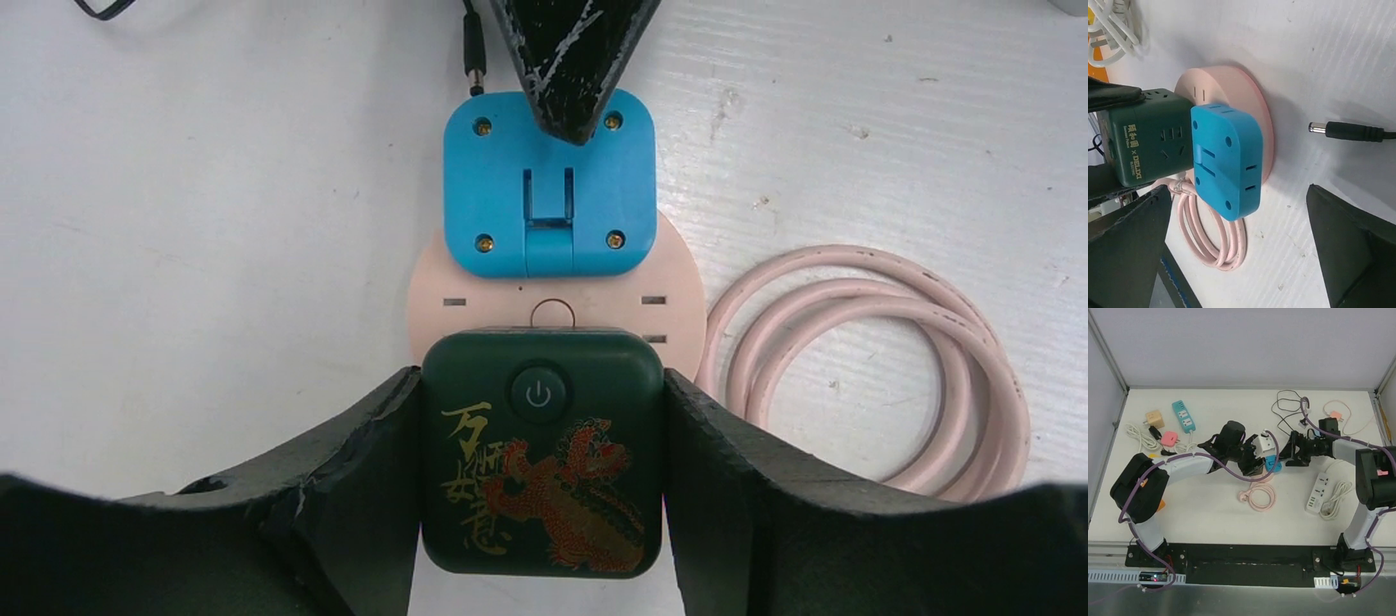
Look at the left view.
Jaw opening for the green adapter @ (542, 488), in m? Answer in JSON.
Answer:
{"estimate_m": 0.053}
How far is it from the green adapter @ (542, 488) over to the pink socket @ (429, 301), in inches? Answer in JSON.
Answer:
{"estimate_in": 3.6}
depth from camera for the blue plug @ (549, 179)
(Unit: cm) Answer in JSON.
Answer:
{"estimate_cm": 16.9}
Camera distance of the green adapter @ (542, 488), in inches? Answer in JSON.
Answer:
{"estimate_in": 4.8}
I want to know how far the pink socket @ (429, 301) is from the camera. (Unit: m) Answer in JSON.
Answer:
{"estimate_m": 0.193}
